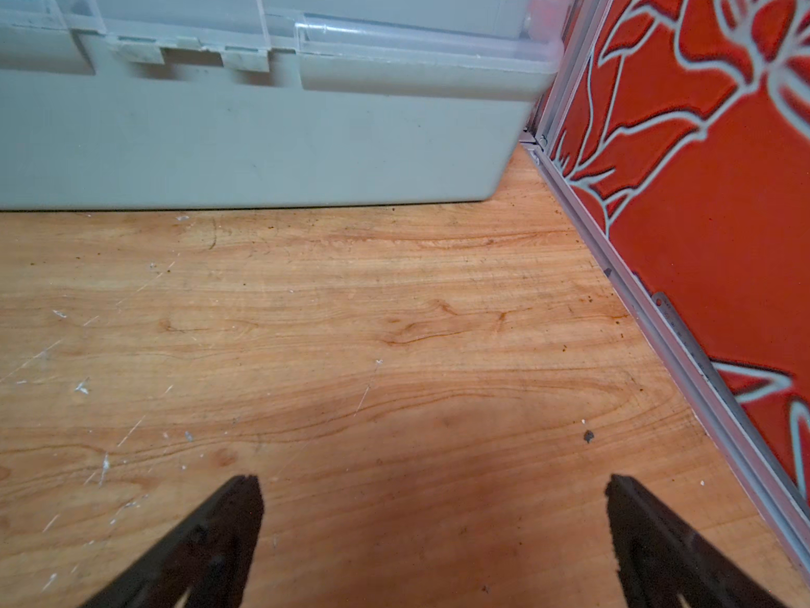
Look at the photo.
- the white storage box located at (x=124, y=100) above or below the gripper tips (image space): above
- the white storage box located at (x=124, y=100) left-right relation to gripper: left
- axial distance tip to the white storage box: 14.6 centimeters
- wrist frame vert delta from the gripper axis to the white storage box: 9.3 centimeters up
